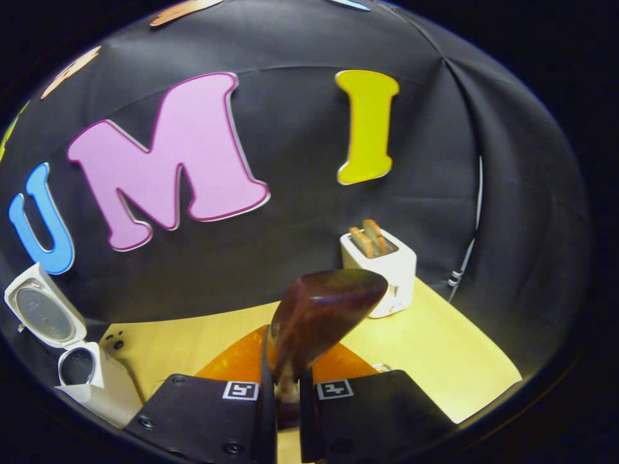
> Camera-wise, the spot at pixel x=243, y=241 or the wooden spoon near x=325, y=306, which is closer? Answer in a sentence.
Of the spot at pixel x=243, y=241 and the wooden spoon near x=325, y=306, nearest the camera position is the wooden spoon near x=325, y=306.
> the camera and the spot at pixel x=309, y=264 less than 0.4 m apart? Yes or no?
no
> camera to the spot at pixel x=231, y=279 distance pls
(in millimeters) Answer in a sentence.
The camera sees the spot at pixel x=231, y=279 at a depth of 456 mm.
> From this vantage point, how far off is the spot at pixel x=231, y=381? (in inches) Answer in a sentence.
The spot at pixel x=231, y=381 has a depth from the camera of 2.4 in.
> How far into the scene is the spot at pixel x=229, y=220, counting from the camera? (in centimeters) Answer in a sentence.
The spot at pixel x=229, y=220 is at a depth of 37.2 cm.
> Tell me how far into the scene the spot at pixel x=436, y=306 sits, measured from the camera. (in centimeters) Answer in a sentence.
Measured from the camera, the spot at pixel x=436, y=306 is 40.7 cm away.
